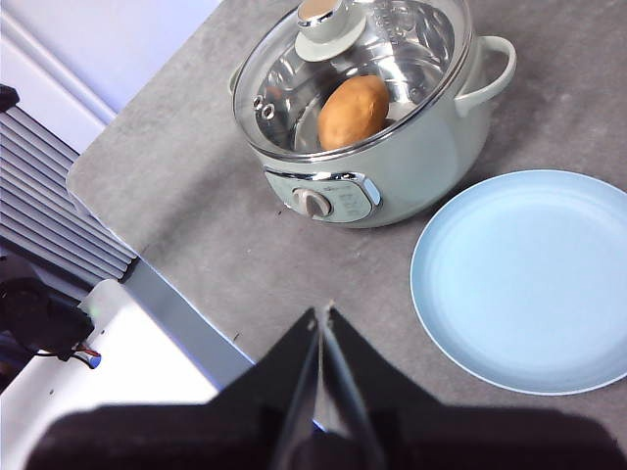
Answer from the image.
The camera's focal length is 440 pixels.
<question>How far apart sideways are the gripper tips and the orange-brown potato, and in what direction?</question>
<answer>32 mm right</answer>
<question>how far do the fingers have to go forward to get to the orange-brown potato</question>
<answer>~335 mm</answer>
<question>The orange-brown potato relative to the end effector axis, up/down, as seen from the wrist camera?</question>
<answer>27 mm up</answer>
